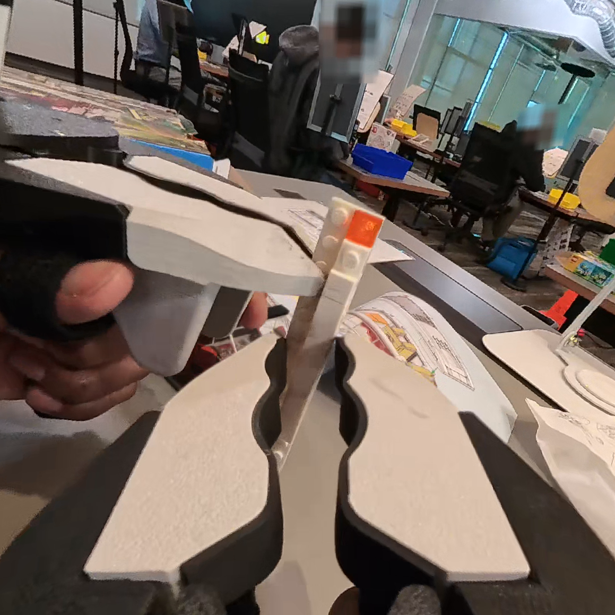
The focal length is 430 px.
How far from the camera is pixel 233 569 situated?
2.52 inches

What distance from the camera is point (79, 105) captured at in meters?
0.487

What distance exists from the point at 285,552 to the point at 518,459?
14.6 cm

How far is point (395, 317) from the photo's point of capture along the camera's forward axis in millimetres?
329

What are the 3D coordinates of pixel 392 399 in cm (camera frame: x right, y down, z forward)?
(2.0, 2.2, 9.6)

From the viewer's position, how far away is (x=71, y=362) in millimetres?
161

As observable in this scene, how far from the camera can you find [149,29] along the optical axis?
3850 millimetres

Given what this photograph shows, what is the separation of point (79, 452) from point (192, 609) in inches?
7.15

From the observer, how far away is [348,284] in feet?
0.408

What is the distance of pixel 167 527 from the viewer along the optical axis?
0.214ft

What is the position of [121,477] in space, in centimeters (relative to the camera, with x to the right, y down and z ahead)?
(-3.4, 3.2, 7.5)

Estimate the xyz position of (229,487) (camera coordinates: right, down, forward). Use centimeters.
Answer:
(-1.4, 3.3, 7.3)

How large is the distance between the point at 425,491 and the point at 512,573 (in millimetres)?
18

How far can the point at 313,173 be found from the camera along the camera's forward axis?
239.0 centimetres

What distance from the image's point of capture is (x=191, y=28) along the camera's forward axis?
3459mm
